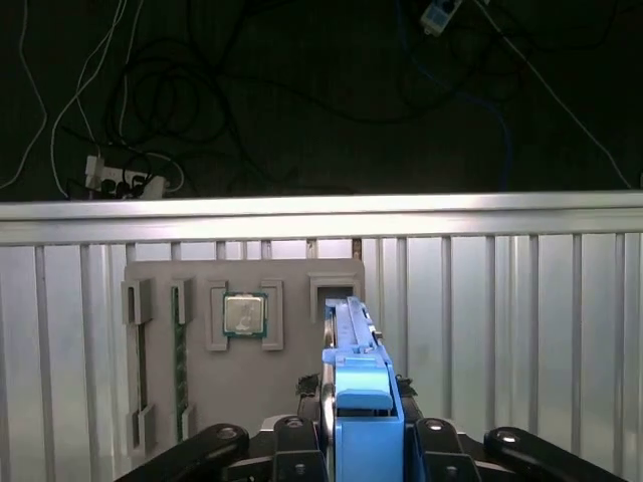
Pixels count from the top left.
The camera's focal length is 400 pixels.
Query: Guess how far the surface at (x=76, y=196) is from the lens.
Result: approx. 114.6 centimetres
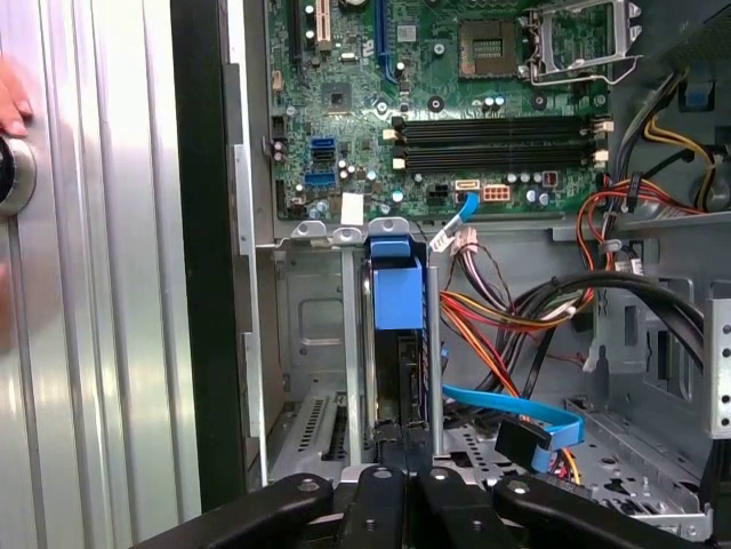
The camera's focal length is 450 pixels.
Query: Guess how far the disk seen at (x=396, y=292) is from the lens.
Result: approx. 19.6 centimetres
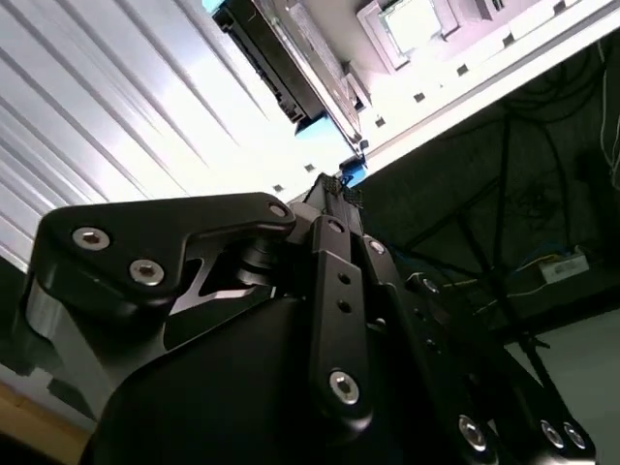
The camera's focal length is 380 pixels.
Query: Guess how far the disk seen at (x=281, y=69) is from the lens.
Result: approx. 18.2 centimetres
